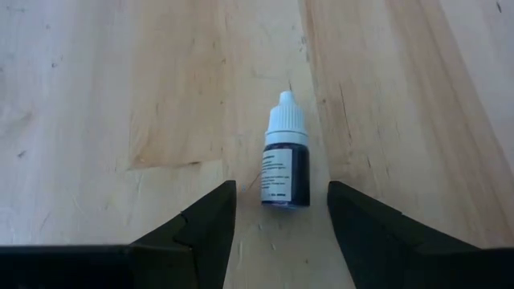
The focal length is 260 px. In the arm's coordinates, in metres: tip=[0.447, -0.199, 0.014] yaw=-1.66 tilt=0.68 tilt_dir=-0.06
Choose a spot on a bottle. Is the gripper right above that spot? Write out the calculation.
Bottle: pixel (284, 169)
Spot straight below the gripper: (283, 192)
Gap right in the picture: about 0.000 m
Gap up in the picture: about 0.004 m
Picture right, in the arm's axes = (cos(yaw), sin(yaw)) = (cos(-1.66), sin(-1.66)) = (-0.089, -0.996)
Picture up, in the arm's axes = (-sin(yaw), cos(yaw)) = (0.996, -0.089)
Move = gap right * picture right + gap up * picture up = 0.000 * (-0.089, -0.996) + 0.004 * (0.996, -0.089) = (0.004, 0.000) m
Goal = tip + move = (0.447, -0.199) + (0.004, 0.000) = (0.451, -0.199) m
Length of the move = sqrt(0.004^2 + 0.000^2) = 0.004 m
Lined up (within 0.02 m)? 0.004 < 0.02, so yes
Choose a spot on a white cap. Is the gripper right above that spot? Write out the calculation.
White cap: pixel (286, 129)
Spot straight below the gripper: (283, 192)
Gap right in the picture: about 0.000 m
Gap up in the picture: about 0.019 m
Picture right, in the arm's axes = (cos(yaw), sin(yaw)) = (cos(-1.66), sin(-1.66)) = (-0.089, -0.996)
Picture up, in the arm's axes = (-sin(yaw), cos(yaw)) = (0.996, -0.089)
Move = gap right * picture right + gap up * picture up = 0.000 * (-0.089, -0.996) + 0.019 * (0.996, -0.089) = (0.019, -0.002) m
Goal = tip + move = (0.447, -0.199) + (0.019, -0.002) = (0.466, -0.201) m
Length of the move = sqrt(0.019^2 + (-0.002)^2) = 0.019 m
Lined up (within 0.02 m)? 0.019 < 0.02, so yes
